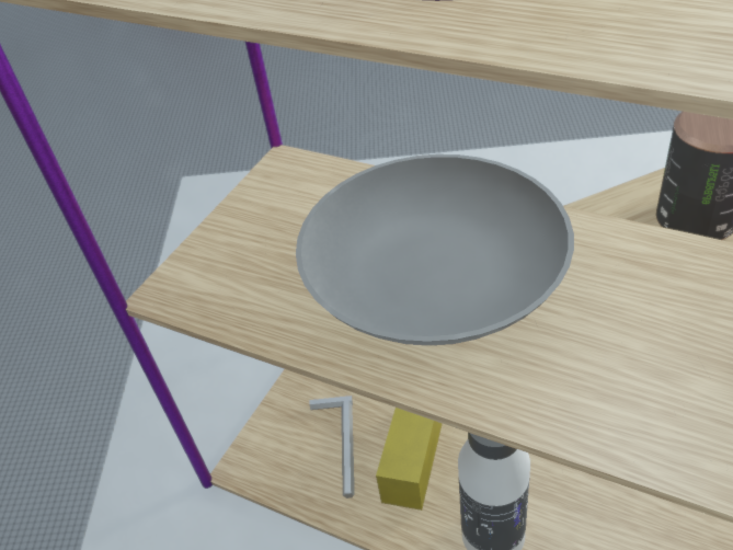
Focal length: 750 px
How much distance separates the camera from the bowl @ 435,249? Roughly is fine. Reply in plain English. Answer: Depth: 17 inches.
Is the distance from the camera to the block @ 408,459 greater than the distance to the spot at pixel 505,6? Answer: yes
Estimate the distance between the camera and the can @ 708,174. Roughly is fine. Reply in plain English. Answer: Roughly 25 inches from the viewpoint.
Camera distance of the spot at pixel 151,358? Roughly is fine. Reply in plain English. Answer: Its depth is about 18 inches.
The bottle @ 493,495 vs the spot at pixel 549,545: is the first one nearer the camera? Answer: yes
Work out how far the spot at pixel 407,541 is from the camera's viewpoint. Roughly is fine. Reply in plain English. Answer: It's roughly 20 inches from the lens.
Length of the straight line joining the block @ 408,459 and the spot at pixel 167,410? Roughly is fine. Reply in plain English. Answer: Close to 6 inches.
